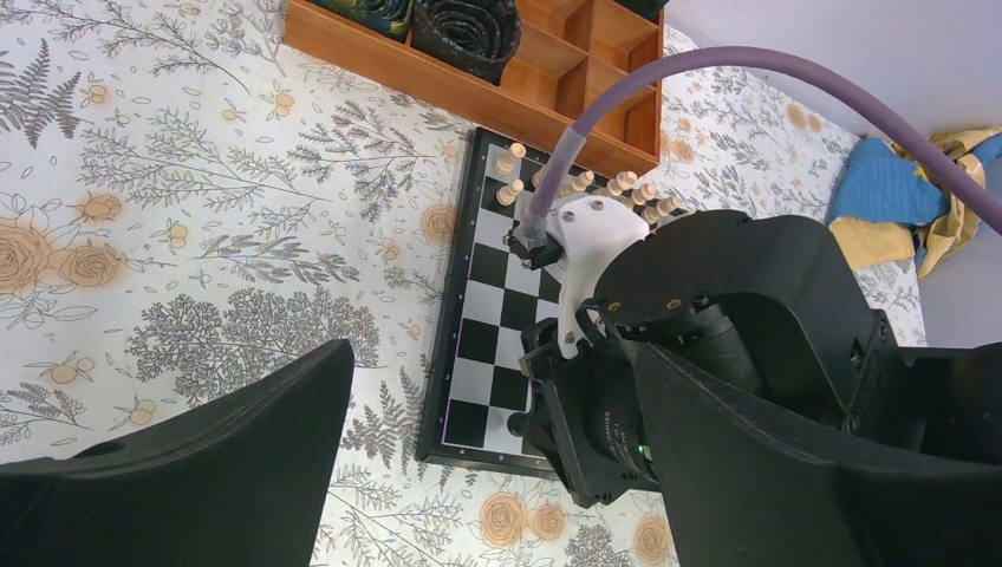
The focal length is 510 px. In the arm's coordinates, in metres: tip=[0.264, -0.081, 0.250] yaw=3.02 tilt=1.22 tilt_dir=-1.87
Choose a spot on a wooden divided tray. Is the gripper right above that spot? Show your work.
Wooden divided tray: at (590, 40)
Where the gripper would land: (353, 409)
Offset right in the image ~ 0.184 m
Offset up in the image ~ 0.354 m
Image right, in the arm's axes = (cos(yaw), sin(yaw)) = (cos(3.02), sin(3.02)) = (-0.993, 0.121)
Image up, in the arm's axes = (-sin(yaw), cos(yaw)) = (-0.121, -0.993)
Move = offset right * image right + offset up * image up = 0.184 * (-0.993, 0.121) + 0.354 * (-0.121, -0.993) = (-0.226, -0.329) m
Goal = tip + move = (0.264, -0.081) + (-0.226, -0.329) = (0.038, -0.410) m
Length of the move = sqrt((-0.226)**2 + (-0.329)**2) = 0.399 m
Lined up (within 0.02 m)? 0.399 >= 0.02, so no
